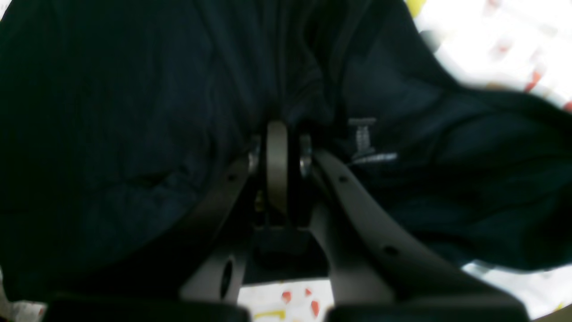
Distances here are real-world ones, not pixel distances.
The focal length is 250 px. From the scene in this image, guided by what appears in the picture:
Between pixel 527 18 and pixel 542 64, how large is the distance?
0.085 ft

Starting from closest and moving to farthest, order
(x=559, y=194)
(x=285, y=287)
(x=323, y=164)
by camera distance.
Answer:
(x=323, y=164) < (x=559, y=194) < (x=285, y=287)

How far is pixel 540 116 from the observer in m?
0.123

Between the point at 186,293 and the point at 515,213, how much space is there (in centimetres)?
16.1

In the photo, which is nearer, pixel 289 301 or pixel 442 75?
pixel 442 75

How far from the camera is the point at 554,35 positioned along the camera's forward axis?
0.411 feet

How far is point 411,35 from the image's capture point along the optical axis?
13.1 cm

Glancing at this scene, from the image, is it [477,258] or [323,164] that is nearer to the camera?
[323,164]

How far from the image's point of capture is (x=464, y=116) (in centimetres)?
12.8

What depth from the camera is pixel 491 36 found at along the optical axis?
0.134 metres

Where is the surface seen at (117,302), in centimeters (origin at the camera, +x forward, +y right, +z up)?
(3.8, -2.6, -2.2)

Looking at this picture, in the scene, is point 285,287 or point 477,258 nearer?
point 477,258

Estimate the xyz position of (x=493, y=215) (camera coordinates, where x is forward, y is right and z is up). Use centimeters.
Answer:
(12.9, 11.0, -2.9)

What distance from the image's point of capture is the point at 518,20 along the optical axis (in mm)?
129

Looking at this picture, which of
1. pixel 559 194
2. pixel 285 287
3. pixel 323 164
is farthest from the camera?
pixel 285 287

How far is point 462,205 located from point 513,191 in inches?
0.98

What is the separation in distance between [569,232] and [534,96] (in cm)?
7.1

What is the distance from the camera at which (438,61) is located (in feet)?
0.435

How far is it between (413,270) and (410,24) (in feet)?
0.435

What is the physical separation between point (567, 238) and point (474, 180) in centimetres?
4.8

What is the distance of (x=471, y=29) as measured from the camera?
0.136 metres

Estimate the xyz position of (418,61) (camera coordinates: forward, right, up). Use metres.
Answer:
(0.131, 0.071, 0.053)

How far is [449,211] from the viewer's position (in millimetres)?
132
